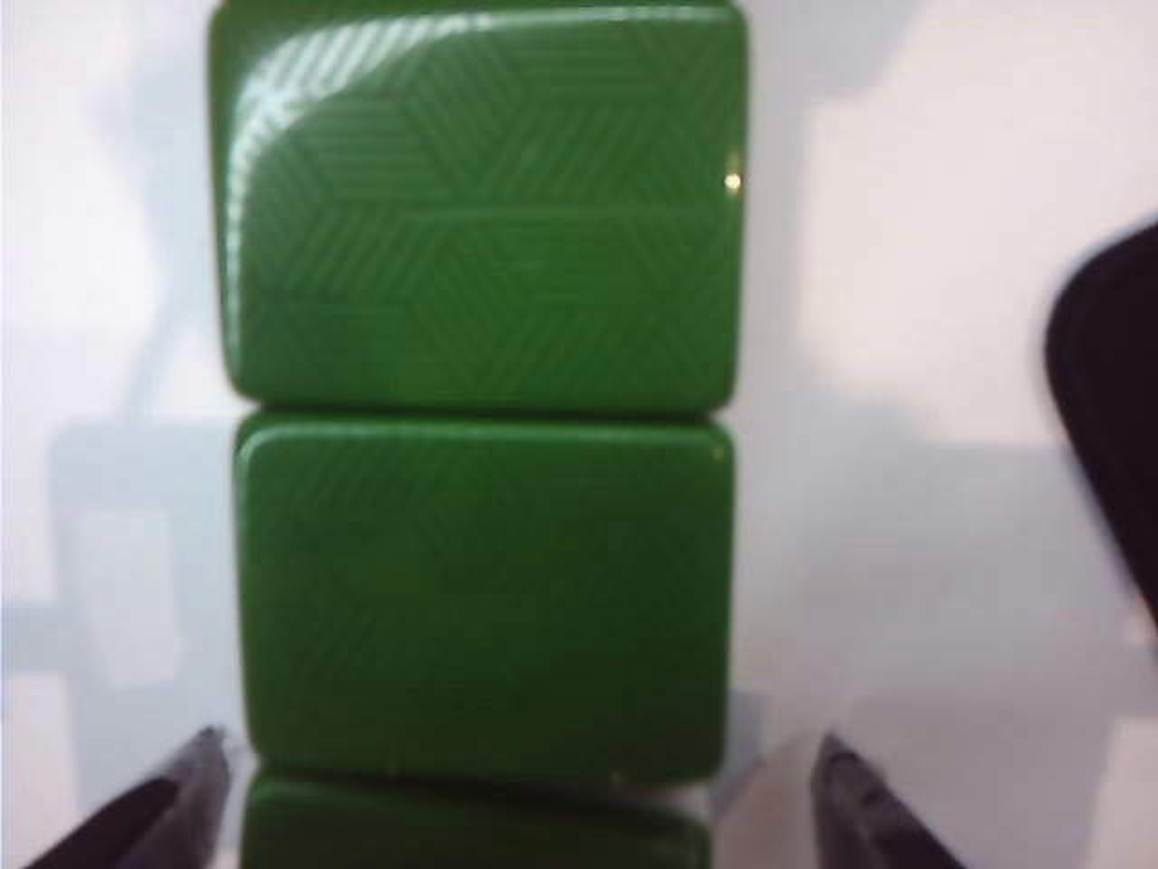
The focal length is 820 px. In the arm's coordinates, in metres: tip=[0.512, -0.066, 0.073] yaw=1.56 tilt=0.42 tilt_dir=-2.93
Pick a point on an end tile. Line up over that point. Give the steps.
End tile: pixel (485, 600)
Going straight down, the gripper lands at: (514, 765)
Error right in the image ≈ 0.001 m
Error up in the image ≈ 0.025 m
Image right, in the arm's axes = (cos(yaw), sin(yaw)) = (cos(1.56), sin(1.56)) = (0.011, 1.000)
Image up, in the arm's axes = (-sin(yaw), cos(yaw)) = (-1.000, 0.011)
Move = error right · image right + error up · image up = 0.001 · (0.011, 1.000) + 0.025 · (-1.000, 0.011) = (-0.025, 0.001) m
Target = tip + move = (0.512, -0.066) + (-0.025, 0.001) = (0.487, -0.065) m
Length of the move = √((-0.025)² + 0.001²) = 0.025 m
Lined up before the move (within 0.02 m)? 0.025 ≥ 0.02, so no
